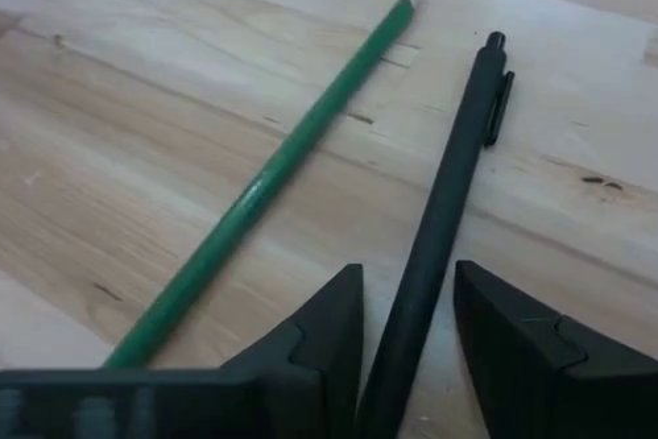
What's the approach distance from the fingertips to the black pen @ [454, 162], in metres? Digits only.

0.022

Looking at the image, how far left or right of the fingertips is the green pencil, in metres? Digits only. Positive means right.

-0.039

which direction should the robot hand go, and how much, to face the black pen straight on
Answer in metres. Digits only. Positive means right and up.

(+0.013, +0.024)

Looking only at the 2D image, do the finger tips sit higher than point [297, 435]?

yes

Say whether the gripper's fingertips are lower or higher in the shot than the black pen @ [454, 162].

lower

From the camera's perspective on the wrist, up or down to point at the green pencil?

up

